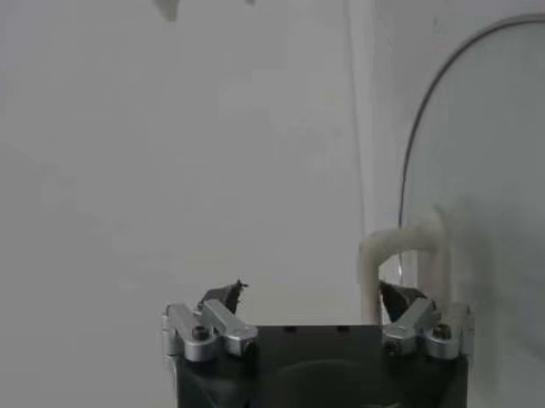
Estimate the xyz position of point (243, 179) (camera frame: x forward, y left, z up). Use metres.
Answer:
(0.527, 0.041, 0.036)

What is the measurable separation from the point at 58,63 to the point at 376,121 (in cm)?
43.9

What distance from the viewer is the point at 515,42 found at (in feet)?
0.543

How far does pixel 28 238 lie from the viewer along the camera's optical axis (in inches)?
20.25

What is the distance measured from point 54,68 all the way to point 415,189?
50.3cm

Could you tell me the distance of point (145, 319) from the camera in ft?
1.716

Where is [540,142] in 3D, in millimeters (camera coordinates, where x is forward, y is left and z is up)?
(155, -119, 27)

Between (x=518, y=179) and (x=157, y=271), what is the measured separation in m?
0.464

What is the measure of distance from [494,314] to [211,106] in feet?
1.423

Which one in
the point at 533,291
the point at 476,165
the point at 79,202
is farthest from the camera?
the point at 79,202

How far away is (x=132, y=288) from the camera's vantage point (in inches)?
20.51

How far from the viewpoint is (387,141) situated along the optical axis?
37.7 cm

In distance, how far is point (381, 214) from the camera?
1.400 feet

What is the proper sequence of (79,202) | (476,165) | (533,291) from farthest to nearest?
(79,202), (476,165), (533,291)

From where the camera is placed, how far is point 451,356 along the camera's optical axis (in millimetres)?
141

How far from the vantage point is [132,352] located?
52.2 centimetres

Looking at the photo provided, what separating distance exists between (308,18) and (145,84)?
0.248m

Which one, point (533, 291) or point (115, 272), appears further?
point (115, 272)

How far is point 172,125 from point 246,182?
5.12 inches

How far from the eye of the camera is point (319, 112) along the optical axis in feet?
1.733

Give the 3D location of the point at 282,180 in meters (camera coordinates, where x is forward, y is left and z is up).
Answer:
(0.530, -0.015, 0.035)

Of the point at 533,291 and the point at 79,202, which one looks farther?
the point at 79,202
